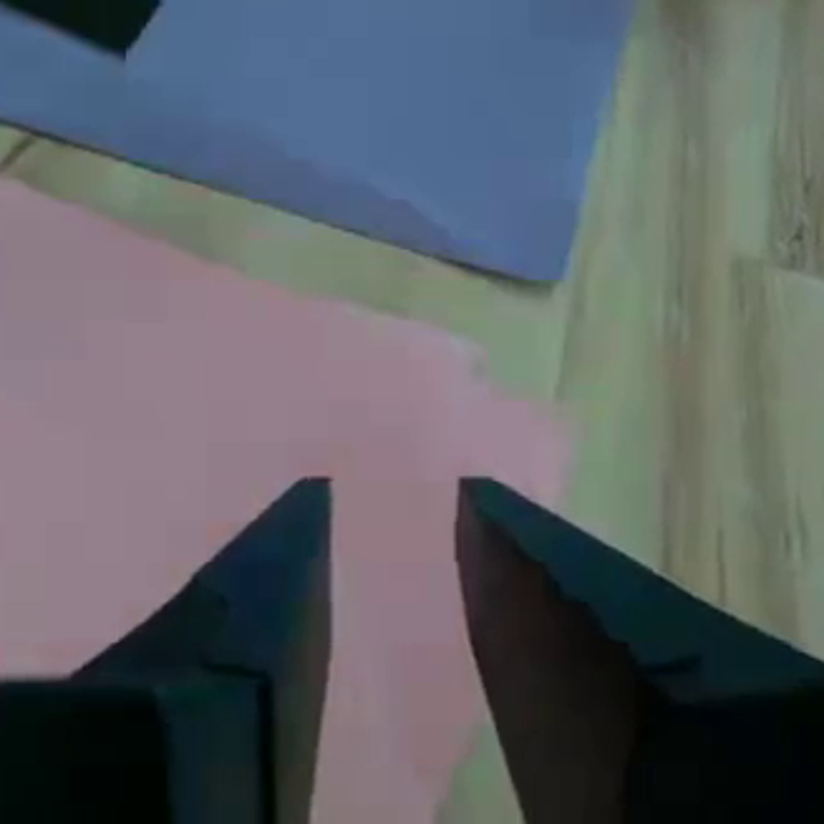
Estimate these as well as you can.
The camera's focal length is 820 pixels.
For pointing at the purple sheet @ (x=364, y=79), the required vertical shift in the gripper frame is up.
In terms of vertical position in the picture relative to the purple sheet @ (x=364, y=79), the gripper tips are further down.
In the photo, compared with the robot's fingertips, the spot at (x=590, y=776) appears lower.
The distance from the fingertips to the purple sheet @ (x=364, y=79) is 8 inches.
